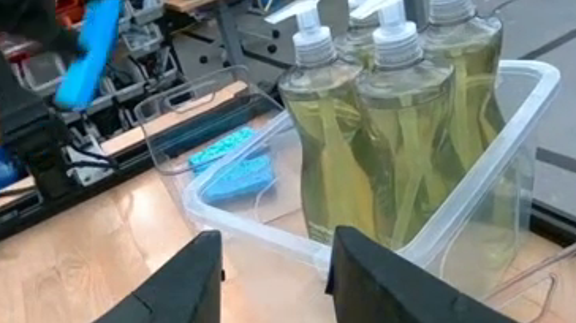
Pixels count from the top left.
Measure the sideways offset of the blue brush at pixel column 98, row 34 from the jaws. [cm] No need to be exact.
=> 13 left
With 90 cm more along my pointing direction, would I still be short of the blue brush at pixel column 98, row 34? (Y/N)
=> N
